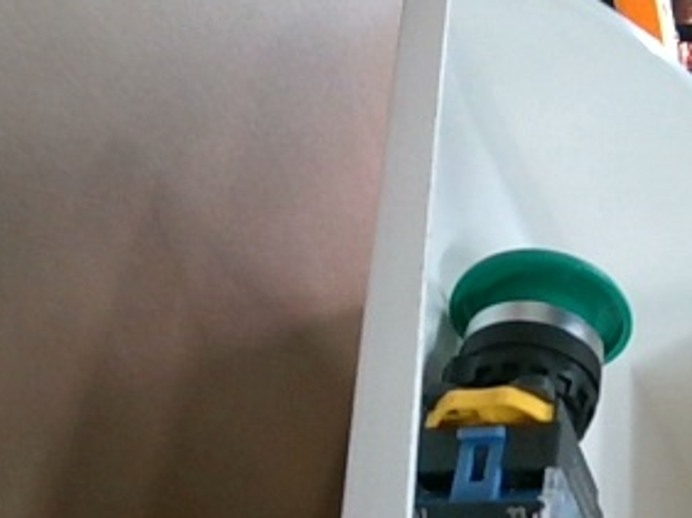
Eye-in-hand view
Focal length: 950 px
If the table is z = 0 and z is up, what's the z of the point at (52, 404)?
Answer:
Around 0.0in.
